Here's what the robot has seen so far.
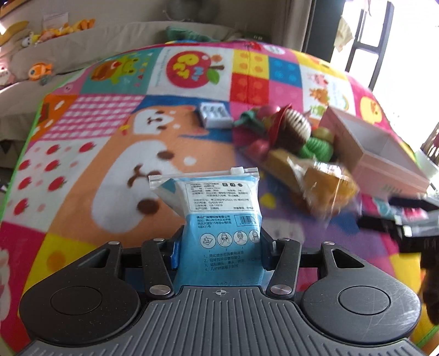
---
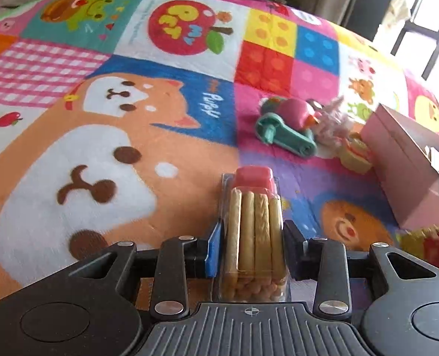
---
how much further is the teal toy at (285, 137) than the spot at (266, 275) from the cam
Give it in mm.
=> 166 mm
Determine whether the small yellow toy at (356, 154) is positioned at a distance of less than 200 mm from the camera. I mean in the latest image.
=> no
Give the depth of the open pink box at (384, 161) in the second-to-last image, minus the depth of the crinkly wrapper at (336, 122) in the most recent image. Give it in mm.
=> -90 mm
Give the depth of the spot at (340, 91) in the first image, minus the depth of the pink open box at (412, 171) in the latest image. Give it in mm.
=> 283 mm
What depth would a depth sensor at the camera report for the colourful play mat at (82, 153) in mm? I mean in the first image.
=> 261 mm
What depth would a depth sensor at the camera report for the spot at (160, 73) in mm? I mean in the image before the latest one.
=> 448 mm
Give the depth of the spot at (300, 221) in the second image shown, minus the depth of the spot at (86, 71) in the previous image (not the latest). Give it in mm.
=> -230 mm
